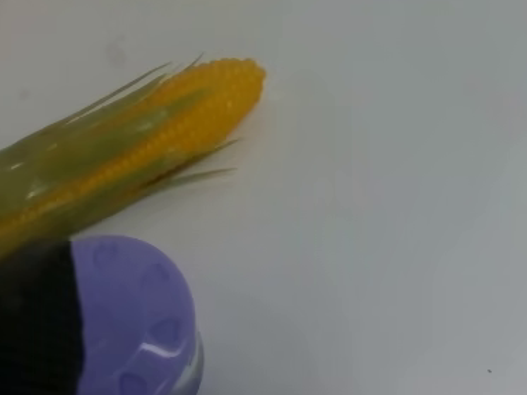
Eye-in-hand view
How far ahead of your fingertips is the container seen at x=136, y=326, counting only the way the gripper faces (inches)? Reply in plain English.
The container seen at x=136, y=326 is 5.6 in ahead.

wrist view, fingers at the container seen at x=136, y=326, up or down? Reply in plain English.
Should be down.

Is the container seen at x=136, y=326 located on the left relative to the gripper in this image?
yes

